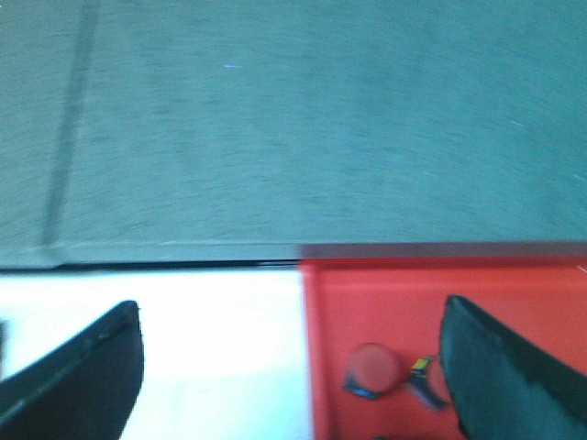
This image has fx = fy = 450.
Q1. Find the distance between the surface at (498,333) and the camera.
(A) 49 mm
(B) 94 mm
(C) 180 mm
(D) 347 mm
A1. B

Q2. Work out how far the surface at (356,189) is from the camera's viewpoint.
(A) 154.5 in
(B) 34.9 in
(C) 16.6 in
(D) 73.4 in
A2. C

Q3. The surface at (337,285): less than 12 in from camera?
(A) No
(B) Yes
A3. A

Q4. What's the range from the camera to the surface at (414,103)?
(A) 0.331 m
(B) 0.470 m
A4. B

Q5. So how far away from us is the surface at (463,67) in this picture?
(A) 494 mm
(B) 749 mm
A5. A

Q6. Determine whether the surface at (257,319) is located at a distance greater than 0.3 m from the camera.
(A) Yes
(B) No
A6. A

